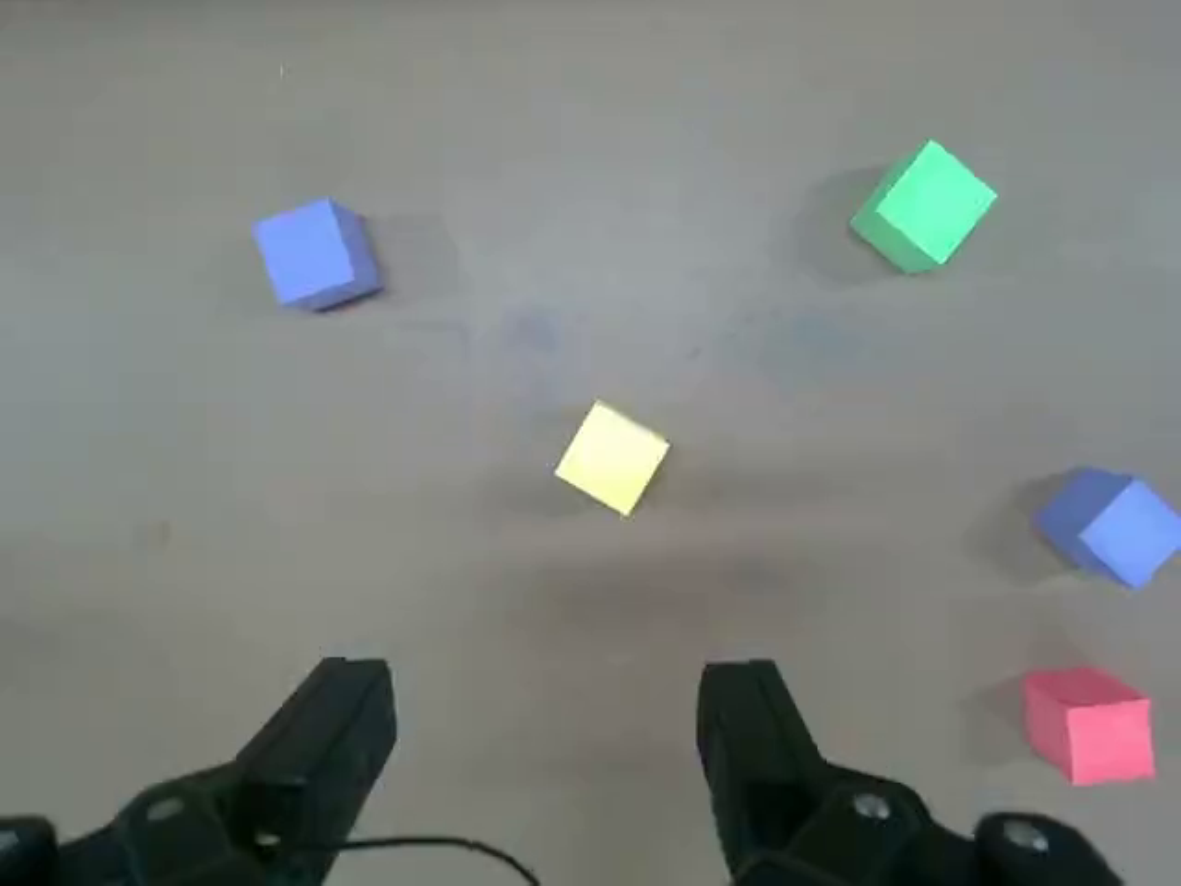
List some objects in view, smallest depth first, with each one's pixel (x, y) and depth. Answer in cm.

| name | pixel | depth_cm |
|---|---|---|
| green cube | [929, 202] | 48.6 |
| blue cube | [318, 255] | 50.2 |
| blue cube | [1106, 523] | 51.1 |
| yellow cube | [611, 458] | 52.1 |
| pink cube | [1093, 726] | 53.1 |

